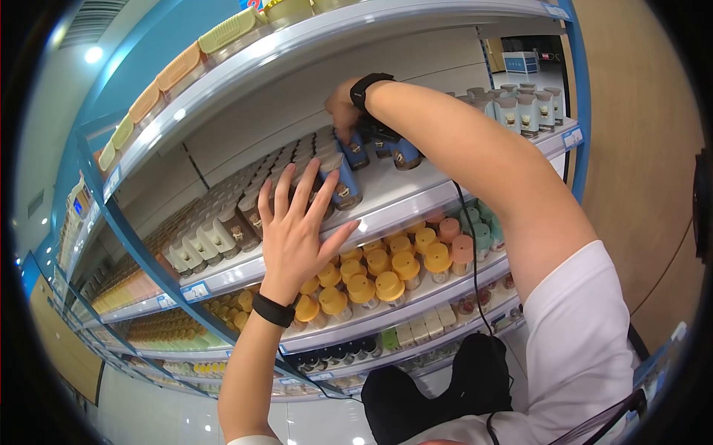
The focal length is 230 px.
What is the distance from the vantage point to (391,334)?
2.081ft

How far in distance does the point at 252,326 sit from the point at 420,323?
0.536m

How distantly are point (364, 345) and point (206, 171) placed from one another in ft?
2.438

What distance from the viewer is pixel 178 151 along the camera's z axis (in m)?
0.524

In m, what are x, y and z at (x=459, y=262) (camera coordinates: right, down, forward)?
(0.207, 0.119, 0.457)

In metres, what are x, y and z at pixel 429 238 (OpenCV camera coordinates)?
(0.149, 0.070, 0.504)

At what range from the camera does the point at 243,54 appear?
18.6 cm

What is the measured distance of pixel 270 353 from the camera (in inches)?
9.93

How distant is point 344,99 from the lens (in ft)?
0.978

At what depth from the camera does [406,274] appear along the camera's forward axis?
18.52 inches

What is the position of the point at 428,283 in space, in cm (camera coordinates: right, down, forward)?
(15.4, 17.9, 51.0)

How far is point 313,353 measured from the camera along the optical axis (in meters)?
0.615

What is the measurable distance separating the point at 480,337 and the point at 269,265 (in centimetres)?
96.2

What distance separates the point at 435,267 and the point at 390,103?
352mm

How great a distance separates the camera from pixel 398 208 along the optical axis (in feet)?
1.095

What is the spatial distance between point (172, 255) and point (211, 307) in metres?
0.357

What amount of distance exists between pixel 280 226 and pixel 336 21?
267 millimetres

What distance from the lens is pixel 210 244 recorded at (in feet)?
1.133
